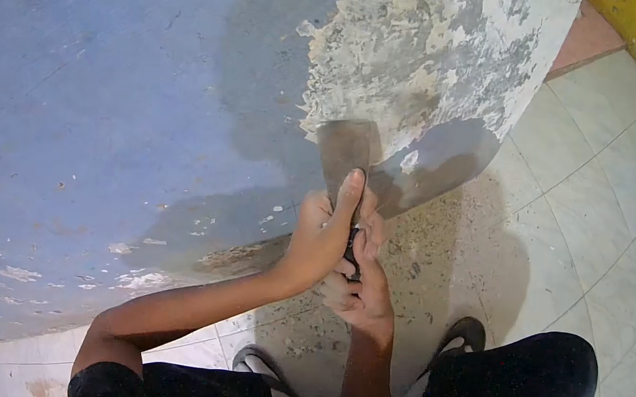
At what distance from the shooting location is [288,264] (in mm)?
282

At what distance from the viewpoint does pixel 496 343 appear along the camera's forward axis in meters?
0.540

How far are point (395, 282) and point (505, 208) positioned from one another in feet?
1.130

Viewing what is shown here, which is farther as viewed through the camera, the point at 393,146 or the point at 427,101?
the point at 393,146

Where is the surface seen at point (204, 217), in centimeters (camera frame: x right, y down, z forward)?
(-14.1, 2.4, 34.9)

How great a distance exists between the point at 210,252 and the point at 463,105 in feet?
1.457

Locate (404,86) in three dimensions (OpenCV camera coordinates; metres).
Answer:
(0.082, -0.103, 0.255)

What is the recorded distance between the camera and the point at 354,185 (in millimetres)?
273

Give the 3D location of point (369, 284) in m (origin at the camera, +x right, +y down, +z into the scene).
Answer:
(0.056, 0.091, 0.304)

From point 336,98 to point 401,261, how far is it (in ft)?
1.659

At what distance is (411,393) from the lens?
497mm

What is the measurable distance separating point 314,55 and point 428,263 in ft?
1.895

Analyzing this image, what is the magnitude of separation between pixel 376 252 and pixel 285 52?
0.198 m

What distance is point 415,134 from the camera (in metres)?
0.350

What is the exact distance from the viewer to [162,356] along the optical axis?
642 millimetres

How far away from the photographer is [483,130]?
42.3 cm

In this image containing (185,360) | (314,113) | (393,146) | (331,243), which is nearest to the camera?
(314,113)

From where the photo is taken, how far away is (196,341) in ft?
2.128

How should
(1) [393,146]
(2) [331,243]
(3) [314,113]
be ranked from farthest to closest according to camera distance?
(1) [393,146] → (2) [331,243] → (3) [314,113]

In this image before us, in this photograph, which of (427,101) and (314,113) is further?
(427,101)

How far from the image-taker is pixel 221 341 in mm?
643

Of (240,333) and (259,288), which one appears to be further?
(240,333)

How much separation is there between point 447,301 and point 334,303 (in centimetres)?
41.5
